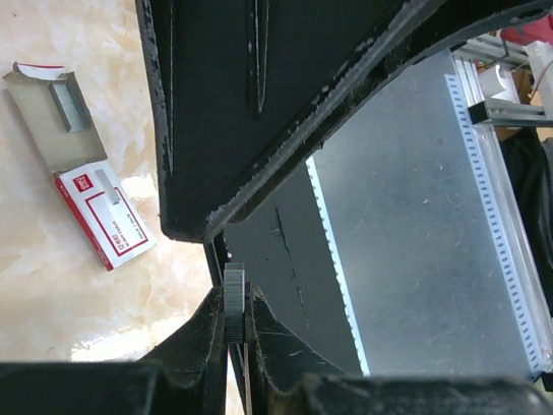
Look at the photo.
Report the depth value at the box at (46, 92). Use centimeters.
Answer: 27.3 centimeters
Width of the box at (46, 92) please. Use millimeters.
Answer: 41 millimeters
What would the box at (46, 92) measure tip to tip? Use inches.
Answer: 5.8 inches
